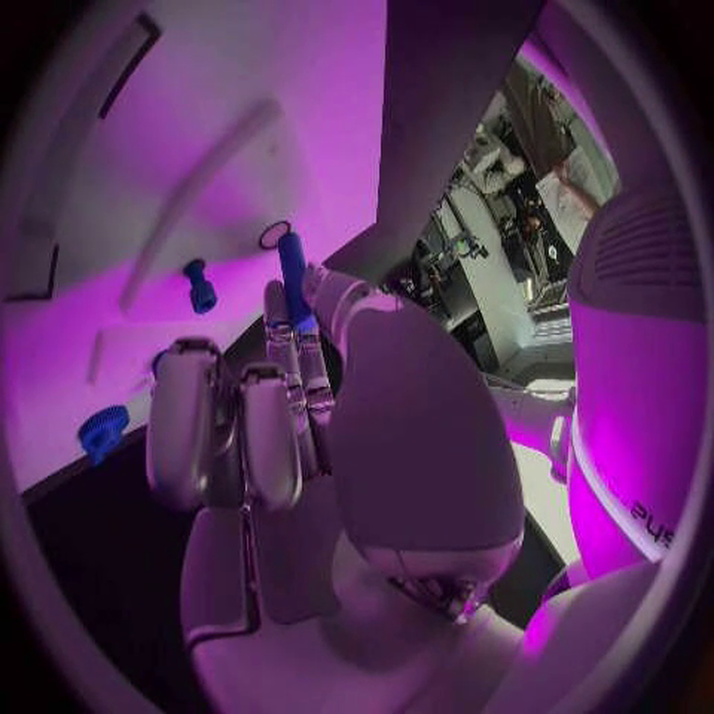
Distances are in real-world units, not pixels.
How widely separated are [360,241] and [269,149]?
181 mm

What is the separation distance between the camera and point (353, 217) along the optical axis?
168 millimetres

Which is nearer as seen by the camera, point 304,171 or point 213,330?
point 304,171

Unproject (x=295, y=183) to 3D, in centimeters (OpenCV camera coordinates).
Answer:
(-3.1, -7.4, 9.0)

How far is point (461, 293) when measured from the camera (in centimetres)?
135.4

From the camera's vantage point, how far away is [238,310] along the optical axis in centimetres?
16.9

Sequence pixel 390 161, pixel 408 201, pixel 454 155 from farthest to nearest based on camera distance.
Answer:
pixel 408 201
pixel 454 155
pixel 390 161

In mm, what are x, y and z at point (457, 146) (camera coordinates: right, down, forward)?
(106, -169, 144)

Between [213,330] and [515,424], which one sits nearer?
[213,330]

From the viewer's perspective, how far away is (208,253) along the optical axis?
83 millimetres

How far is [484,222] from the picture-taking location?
86.70 inches

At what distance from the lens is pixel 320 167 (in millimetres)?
92

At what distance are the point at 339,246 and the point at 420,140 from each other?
0.385ft

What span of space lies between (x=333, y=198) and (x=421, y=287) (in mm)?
474

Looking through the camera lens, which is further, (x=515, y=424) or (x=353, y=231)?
(x=515, y=424)

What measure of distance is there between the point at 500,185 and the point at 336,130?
7.970 feet

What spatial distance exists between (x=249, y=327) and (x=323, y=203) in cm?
17.0

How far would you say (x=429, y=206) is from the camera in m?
0.259

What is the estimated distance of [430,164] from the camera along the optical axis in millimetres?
154

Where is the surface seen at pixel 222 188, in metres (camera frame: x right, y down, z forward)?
(-0.053, -0.055, 0.061)

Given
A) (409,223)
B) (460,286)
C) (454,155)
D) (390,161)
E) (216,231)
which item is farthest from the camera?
(460,286)

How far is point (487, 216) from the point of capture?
216.9 centimetres

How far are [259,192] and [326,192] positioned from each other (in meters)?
0.051
